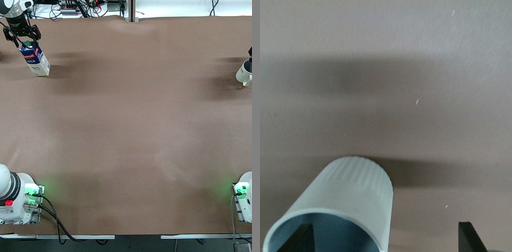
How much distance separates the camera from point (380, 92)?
0.219m

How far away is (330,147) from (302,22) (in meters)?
0.111

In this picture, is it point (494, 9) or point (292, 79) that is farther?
point (292, 79)

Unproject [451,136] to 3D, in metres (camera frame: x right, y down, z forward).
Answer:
(0.061, 0.009, 0.222)

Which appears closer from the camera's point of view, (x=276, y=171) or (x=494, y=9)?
(x=494, y=9)

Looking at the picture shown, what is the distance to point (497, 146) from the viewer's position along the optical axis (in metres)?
0.220

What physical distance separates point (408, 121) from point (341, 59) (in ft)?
0.259

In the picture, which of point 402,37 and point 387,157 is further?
point 387,157

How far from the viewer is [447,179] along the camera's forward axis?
0.767ft

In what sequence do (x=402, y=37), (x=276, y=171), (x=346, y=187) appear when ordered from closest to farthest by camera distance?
1. (x=346, y=187)
2. (x=402, y=37)
3. (x=276, y=171)

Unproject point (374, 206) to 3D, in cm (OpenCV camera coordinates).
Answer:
(-0.8, 5.8, 17.7)

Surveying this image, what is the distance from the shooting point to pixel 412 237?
25.6 cm

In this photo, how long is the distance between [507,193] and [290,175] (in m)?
0.218

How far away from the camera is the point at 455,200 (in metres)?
0.239

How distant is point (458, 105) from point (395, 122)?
0.058 meters

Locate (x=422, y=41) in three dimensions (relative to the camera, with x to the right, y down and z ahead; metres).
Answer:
(0.031, -0.070, 0.204)

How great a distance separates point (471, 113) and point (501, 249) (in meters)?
0.156

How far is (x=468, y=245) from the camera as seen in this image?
0.388ft

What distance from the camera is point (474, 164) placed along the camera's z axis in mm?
226

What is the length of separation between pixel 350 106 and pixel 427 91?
2.76 inches

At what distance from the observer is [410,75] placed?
21.3 centimetres

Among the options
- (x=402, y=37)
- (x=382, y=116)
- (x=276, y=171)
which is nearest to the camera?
(x=402, y=37)

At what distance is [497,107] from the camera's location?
211 millimetres
